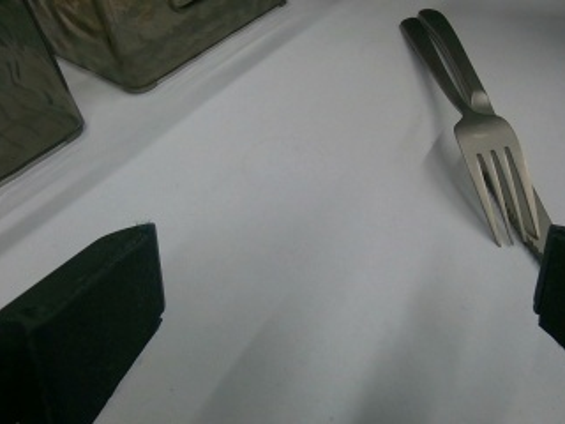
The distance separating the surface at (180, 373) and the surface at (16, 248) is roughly 8.3 cm.
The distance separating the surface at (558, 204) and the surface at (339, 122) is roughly 11.3 cm.
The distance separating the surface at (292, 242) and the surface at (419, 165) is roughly 7.8 cm.
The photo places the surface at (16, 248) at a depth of 15.4 cm.
